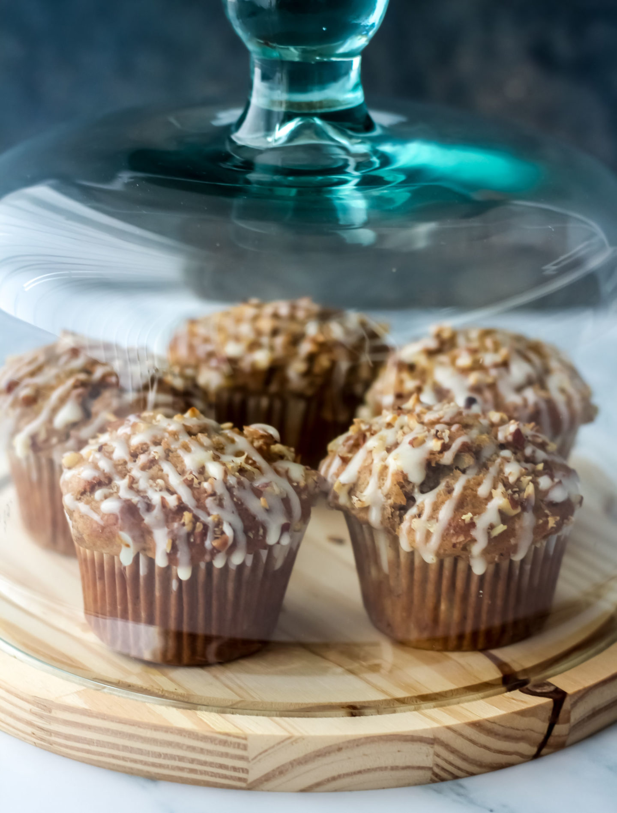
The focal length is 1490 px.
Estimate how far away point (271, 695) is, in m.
0.41
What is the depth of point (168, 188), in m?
0.43
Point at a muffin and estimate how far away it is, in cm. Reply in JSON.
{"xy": [453, 524], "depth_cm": 41.4}
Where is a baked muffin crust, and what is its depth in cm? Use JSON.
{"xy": [185, 492], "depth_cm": 40.8}
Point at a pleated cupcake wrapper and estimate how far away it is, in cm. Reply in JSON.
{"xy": [186, 605], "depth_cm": 42.0}
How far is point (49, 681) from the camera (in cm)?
41.3
